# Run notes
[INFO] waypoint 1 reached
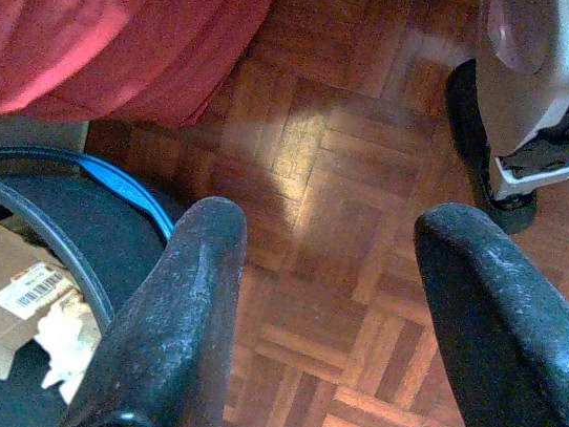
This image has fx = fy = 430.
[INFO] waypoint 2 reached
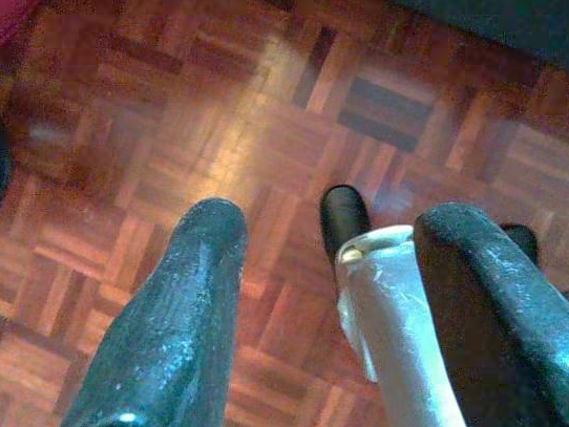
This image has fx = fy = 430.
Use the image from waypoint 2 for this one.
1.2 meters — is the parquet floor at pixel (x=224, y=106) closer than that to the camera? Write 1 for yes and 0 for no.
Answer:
1
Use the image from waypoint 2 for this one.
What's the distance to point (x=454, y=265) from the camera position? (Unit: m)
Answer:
0.081
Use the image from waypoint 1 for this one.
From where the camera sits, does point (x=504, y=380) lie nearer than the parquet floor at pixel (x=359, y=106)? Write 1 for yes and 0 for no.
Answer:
1
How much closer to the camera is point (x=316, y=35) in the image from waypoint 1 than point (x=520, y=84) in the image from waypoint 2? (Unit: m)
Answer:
0.120
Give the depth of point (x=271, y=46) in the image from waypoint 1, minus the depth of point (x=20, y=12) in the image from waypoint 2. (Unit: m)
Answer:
-0.137
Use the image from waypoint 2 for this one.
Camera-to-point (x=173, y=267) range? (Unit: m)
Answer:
0.069
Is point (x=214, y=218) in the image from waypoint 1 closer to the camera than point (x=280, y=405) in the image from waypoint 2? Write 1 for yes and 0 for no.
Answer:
1
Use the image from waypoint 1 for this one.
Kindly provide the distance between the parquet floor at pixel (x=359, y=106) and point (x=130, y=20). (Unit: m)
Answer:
0.288
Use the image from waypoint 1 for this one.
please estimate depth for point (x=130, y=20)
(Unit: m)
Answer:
0.312
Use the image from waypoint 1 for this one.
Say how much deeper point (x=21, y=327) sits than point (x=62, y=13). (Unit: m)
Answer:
0.231
